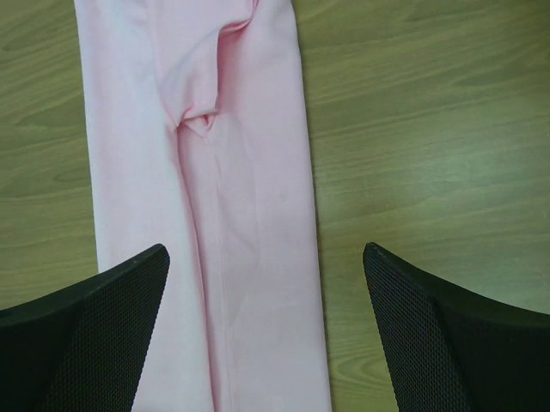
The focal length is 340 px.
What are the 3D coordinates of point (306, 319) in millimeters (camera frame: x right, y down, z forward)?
(25, 95, 285)

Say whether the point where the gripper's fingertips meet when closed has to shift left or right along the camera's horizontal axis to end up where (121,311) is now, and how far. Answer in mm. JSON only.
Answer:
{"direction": "left", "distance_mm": 43}

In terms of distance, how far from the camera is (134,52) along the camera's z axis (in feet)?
1.10

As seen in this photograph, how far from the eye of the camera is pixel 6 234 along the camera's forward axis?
1.308ft

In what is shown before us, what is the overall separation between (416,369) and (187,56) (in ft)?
1.03

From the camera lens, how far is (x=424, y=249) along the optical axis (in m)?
0.26

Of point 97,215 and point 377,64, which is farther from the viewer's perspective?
point 97,215

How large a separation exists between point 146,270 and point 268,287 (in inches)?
7.14

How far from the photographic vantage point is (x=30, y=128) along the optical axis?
383 mm

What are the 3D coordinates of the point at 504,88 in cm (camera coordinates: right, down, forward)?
(16.2, -8.5, 23.8)

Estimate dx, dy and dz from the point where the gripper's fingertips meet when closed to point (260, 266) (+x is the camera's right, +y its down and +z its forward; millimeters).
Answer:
(-8, 32, 148)

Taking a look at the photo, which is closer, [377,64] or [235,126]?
[377,64]

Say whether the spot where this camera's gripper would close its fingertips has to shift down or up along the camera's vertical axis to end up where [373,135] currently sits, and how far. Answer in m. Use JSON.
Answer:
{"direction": "up", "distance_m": 0.077}

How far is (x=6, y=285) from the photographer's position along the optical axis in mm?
400

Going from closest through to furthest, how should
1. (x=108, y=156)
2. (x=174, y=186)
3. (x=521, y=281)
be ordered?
1. (x=521, y=281)
2. (x=174, y=186)
3. (x=108, y=156)

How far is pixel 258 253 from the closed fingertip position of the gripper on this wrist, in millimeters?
151

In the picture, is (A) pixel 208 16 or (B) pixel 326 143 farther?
(A) pixel 208 16

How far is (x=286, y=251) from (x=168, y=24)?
0.804 feet

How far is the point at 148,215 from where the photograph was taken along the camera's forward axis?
33.3 centimetres

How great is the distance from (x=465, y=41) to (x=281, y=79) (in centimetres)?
14.2

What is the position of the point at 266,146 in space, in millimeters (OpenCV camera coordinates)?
(-9, -53, 294)

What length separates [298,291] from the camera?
0.29 metres

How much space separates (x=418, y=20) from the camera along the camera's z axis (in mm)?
254

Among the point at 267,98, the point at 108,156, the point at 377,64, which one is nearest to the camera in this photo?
the point at 377,64

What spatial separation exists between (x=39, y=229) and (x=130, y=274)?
350 mm

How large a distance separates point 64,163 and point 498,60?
417 mm

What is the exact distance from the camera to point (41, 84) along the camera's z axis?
376 mm
